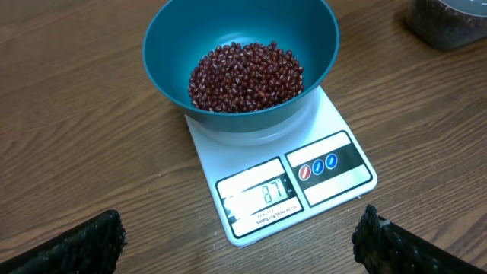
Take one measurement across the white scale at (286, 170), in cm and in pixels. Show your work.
Real size ≈ 15.0 cm
Opposite edges: (208, 183), (350, 130)
Size in the image = √((350 - 208)² + (183 - 130)²) = 152 px
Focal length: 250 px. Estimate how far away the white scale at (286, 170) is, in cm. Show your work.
Depth = focal length · real size / size in the image = 250 · 15.0 / 152 = 24.7 cm
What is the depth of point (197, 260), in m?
0.22
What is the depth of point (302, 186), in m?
0.23
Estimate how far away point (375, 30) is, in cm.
33.7
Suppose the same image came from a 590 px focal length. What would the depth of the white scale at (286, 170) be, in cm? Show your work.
Depth = focal length · real size / size in the image = 590 · 15.0 / 152 = 58.2 cm
